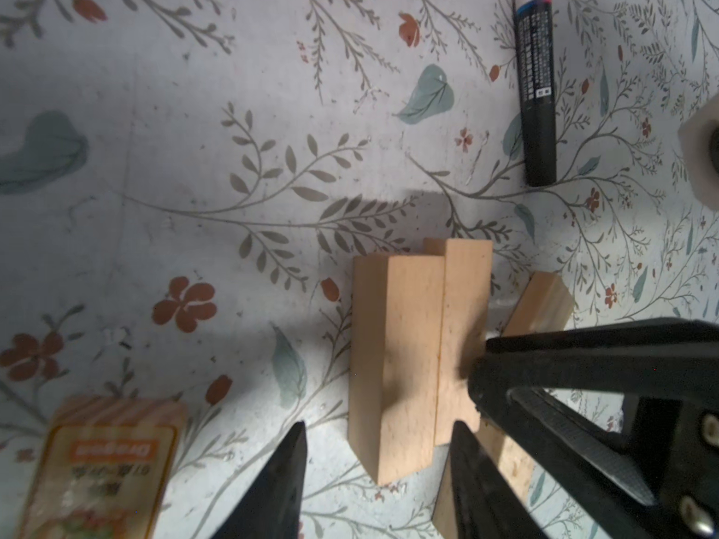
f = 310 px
Which side of the photo, bottom or top, should a crop start from so that the labelled tan block at (107, 464) disappears before the black marker pen at (535, 96)? Return JSON. -> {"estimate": "bottom"}
Sorting items by how far they are from the camera, closest first, does the labelled tan block at (107, 464) come after the black marker pen at (535, 96)? Return JSON. -> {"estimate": "no"}
Which way could the labelled tan block at (107, 464) slide in the image and risk hitting the black marker pen at (535, 96), right or left? Return JSON. -> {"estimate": "right"}
If the frame were rotated by one half-turn, where would the labelled tan block at (107, 464) sit relative to the black marker pen at (535, 96), right or left? Return JSON. -> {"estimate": "right"}
In a depth image where larger numbers mean farther from the camera, which would have the larger value, the labelled tan block at (107, 464) or the black marker pen at (535, 96)? Return JSON. -> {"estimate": "the black marker pen"}
